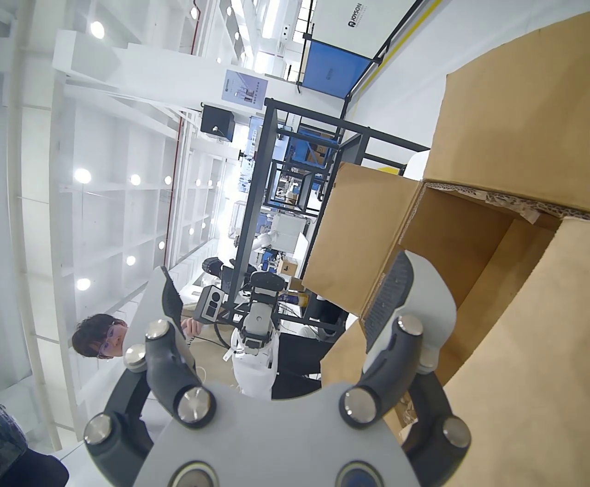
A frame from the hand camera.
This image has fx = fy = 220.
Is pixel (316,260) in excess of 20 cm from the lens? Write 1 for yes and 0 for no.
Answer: 1
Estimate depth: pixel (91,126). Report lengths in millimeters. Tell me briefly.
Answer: From where the picture was taken, pixel (91,126) is about 3392 mm away.
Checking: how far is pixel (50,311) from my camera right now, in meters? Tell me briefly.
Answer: Relative to the camera, pixel (50,311) sits at a depth of 2.992 m.
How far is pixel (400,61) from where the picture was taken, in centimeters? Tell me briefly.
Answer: In this image, the depth of pixel (400,61) is roughly 222.2 cm.
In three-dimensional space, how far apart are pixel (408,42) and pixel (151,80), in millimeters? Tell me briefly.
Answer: Straight-line distance, pixel (408,42) to pixel (151,80): 3455 mm.
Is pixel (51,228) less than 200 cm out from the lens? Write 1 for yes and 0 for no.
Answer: 0
